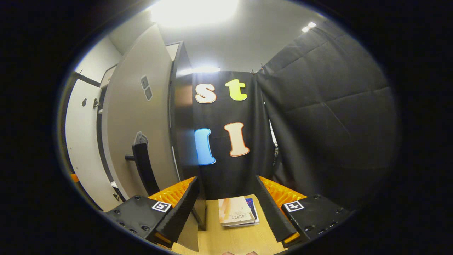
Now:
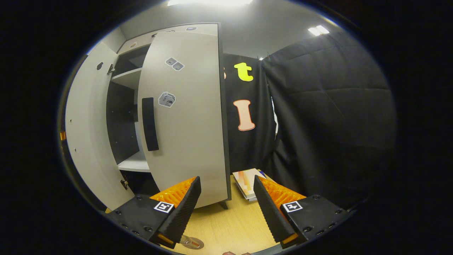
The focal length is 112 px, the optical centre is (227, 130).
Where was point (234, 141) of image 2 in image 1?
[225, 169]
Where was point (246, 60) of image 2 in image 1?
[238, 76]
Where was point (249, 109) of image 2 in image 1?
[242, 132]
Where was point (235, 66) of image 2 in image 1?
[227, 85]
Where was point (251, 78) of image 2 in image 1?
[245, 96]
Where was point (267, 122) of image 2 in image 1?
[264, 145]
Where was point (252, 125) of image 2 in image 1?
[246, 150]
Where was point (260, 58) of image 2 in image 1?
[255, 72]
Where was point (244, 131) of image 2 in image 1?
[237, 156]
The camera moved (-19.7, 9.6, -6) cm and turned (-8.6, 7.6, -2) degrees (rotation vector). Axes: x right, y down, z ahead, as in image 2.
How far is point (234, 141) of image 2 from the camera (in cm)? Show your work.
In image 1: (225, 169)
Lens distortion: too large to triangulate
Estimated depth: about 96.3 cm
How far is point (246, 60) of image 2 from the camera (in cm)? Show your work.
In image 1: (238, 76)
Lens distortion: too large to triangulate
Estimated depth: about 104.5 cm
